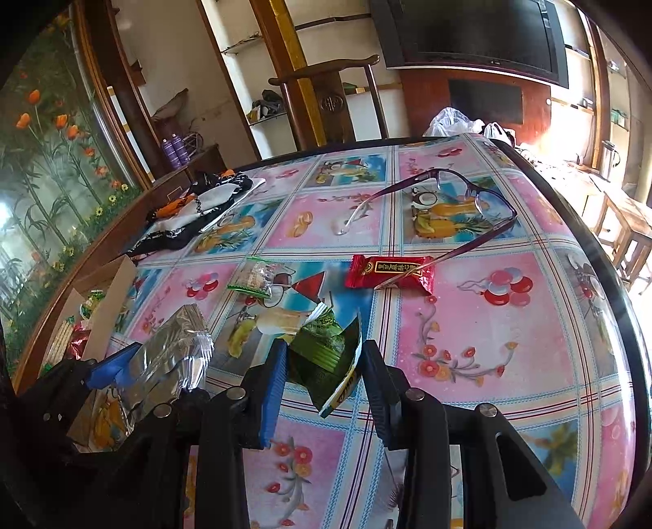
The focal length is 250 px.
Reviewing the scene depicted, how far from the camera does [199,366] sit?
0.442 feet

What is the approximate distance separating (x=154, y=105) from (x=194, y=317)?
204.6cm

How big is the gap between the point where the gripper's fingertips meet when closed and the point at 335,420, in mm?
50

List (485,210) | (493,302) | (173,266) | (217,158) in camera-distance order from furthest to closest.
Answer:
(217,158)
(173,266)
(485,210)
(493,302)

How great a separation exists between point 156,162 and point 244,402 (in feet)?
5.864

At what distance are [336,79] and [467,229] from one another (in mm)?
939

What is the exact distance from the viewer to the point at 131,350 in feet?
0.468

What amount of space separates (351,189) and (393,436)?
0.322 meters

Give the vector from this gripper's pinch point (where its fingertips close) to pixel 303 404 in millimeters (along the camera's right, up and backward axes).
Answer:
(-13, -44, -20)

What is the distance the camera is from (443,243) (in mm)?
213

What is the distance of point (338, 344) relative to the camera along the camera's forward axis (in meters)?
0.107

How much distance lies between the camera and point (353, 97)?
1139 mm

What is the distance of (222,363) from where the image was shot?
185mm

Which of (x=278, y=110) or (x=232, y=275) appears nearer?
(x=232, y=275)

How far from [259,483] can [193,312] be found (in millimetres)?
125

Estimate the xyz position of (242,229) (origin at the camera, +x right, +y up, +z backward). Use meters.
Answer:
(-0.112, 0.072, -0.335)

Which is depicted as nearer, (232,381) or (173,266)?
(232,381)

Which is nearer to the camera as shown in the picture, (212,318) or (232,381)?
(232,381)

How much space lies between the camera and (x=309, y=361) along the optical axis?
0.106 m

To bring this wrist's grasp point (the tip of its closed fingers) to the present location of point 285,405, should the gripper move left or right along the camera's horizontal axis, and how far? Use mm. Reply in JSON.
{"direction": "left", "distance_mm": 25}

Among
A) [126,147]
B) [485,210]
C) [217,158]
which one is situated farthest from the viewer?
[217,158]

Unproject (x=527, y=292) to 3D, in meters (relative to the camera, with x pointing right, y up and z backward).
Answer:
(0.159, -0.009, -0.146)

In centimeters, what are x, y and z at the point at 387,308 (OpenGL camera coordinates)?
(4.9, -2.1, -18.4)

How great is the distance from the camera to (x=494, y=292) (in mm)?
161

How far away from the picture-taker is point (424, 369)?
14.3 centimetres

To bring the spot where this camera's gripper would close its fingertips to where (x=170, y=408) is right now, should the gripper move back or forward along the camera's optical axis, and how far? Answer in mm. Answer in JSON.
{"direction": "back", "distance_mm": 64}

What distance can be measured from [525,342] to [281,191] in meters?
0.390
